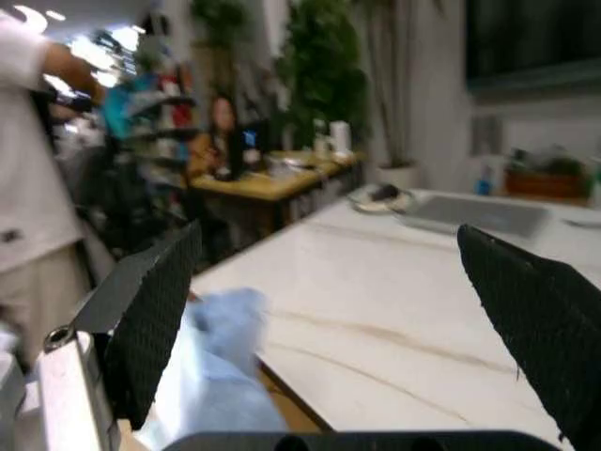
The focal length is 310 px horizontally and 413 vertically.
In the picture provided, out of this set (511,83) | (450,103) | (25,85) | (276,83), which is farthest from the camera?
(276,83)

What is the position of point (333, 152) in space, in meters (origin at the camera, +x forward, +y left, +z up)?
(2.059, -0.243, 0.382)

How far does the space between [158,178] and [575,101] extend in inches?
153.93

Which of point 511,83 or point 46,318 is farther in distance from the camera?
point 511,83

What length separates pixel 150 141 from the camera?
393.1 cm

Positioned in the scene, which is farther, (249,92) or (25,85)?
(249,92)

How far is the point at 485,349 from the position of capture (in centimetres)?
46.2

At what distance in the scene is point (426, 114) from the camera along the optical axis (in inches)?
106.43

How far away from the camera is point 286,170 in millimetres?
1700

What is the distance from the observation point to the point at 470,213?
817 mm

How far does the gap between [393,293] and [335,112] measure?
2412 millimetres

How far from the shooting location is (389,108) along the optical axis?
2671 millimetres

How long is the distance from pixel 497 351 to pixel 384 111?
2386 millimetres

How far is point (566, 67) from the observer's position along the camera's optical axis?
1.793m

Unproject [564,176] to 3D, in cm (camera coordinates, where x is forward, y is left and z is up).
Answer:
(177.8, -157.3, 23.0)

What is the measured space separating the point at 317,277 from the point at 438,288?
26.5 cm

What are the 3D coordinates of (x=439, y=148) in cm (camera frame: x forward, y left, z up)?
(268.1, -125.5, 52.5)

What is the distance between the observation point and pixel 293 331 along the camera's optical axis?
588mm

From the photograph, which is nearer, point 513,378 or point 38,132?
point 513,378

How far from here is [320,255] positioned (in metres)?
0.828

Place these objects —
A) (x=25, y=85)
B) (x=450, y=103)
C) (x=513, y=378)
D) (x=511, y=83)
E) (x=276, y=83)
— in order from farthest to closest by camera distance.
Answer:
1. (x=276, y=83)
2. (x=450, y=103)
3. (x=511, y=83)
4. (x=25, y=85)
5. (x=513, y=378)

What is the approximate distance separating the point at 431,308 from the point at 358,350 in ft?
0.526

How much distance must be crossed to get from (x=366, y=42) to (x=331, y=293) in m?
2.544
